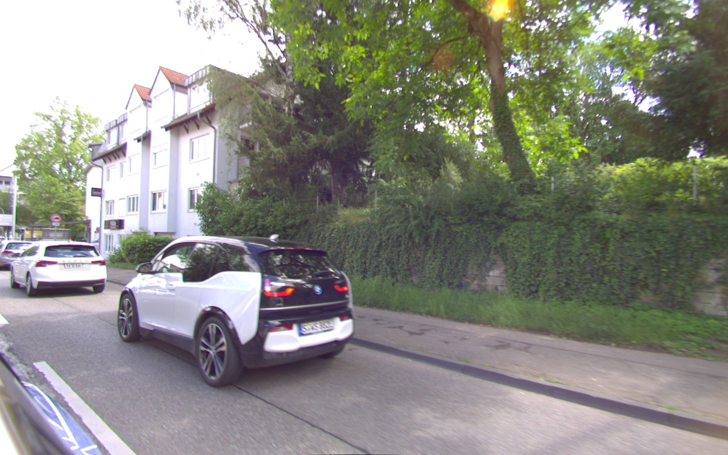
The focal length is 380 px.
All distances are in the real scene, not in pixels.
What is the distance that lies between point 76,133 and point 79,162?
169 inches

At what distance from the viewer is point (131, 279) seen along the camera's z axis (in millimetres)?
12883

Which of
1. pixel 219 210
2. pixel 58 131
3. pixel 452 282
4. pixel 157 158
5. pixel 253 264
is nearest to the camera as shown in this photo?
pixel 452 282

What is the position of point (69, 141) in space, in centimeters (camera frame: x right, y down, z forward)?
(-4173, -1196, 5468)

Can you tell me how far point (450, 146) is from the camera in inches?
758

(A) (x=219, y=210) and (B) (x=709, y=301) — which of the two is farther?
(A) (x=219, y=210)

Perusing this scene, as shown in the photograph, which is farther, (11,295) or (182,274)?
(182,274)

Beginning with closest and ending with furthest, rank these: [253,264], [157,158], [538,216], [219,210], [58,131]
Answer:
1. [538,216]
2. [253,264]
3. [219,210]
4. [157,158]
5. [58,131]

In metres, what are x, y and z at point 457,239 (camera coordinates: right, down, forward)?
(2.44, 0.33, 9.33)

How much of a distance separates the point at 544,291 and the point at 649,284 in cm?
176

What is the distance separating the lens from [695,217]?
21.7 feet

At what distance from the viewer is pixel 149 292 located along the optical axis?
34.6ft

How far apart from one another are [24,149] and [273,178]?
182 ft

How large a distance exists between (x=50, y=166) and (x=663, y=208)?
2507 inches

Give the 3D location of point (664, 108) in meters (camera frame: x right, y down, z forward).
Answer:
(6.03, -2.26, 7.45)

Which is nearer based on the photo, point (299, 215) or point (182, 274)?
point (299, 215)

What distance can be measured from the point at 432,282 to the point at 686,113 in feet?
19.4

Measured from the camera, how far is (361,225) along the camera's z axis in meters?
11.2

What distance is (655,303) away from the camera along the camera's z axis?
268 inches

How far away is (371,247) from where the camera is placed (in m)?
10.9

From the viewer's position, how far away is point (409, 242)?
1016cm

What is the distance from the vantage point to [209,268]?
13.3 metres

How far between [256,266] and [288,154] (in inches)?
135
